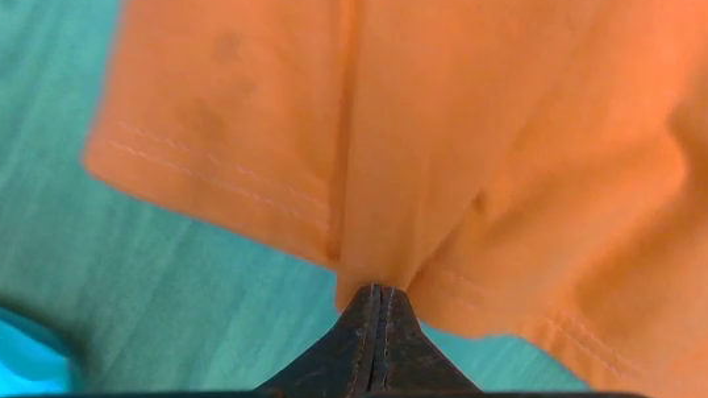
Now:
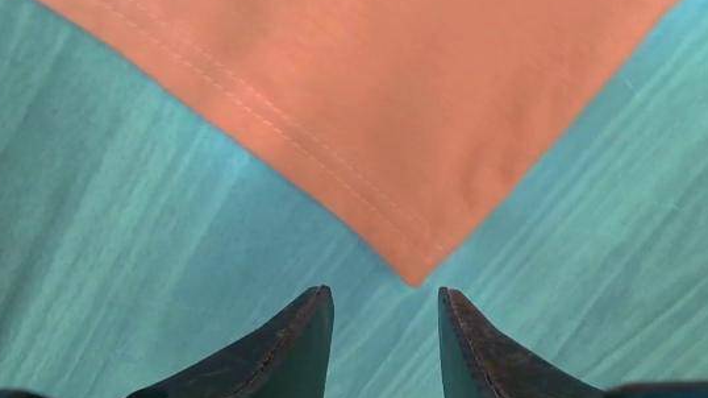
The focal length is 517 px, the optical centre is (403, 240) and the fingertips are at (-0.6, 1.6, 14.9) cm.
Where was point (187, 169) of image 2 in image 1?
[310, 330]
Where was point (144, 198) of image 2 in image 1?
[270, 357]
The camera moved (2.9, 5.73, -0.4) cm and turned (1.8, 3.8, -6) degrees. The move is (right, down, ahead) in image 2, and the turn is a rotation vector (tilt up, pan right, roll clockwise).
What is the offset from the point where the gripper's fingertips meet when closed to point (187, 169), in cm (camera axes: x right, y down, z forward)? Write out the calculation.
In image 1: (310, 330)
Lens distortion: small
Corrected for the turn = (310, 330) rotated by (-1.8, -3.8, 6) degrees = (264, 336)
Disparity in y = 336 - 169 = 167 px
Pixels from centre = 336 - 240 = 96 px
Depth = (focal length × move down - pixels from centre × move ahead) / disparity = (517 × 5.73 - 96 × (-0.4)) / 167 = (2962.41 - (-38.4)) / 167 = 3000.81 / 167 = 18.0 cm
Right of the camera = (x - centre x) × depth / focal length = (187 - 403) × 18.0 / 517 = -7.5 cm
Down from the camera = (y - centre y) × depth / focal length = (169 - 240) × 18.0 / 517 = -2.5 cm
From the fingertips = (right, down, depth) - fingertips = (-7.5, -2.5, 18.0) - (-0.6, 1.6, 14.9) = (-6.9, -4.1, 3.1) cm
Would the fingertips close on that exact spot? no
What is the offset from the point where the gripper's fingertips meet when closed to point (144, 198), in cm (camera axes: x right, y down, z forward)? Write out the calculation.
In image 1: (270, 357)
Lens distortion: small
Corrected for the turn = (270, 357) rotated by (-1.8, -3.8, 6) degrees = (219, 360)
Disparity in y = 360 - 198 = 162 px
Pixels from centre = 360 - 240 = 120 px
Depth = (focal length × move down - pixels from centre × move ahead) / disparity = (517 × 5.73 - 120 × (-0.4)) / 162 = (2962.41 - (-48)) / 162 = 3010.41 / 162 = 18.6 cm
Right of the camera = (x - centre x) × depth / focal length = (144 - 403) × 18.6 / 517 = -9.3 cm
Down from the camera = (y - centre y) × depth / focal length = (198 - 240) × 18.6 / 517 = -1.5 cm
From the fingertips = (right, down, depth) - fingertips = (-9.3, -1.5, 18.6) - (-0.6, 1.6, 14.9) = (-8.7, -3.1, 3.7) cm
Would the fingertips close on that exact spot? no
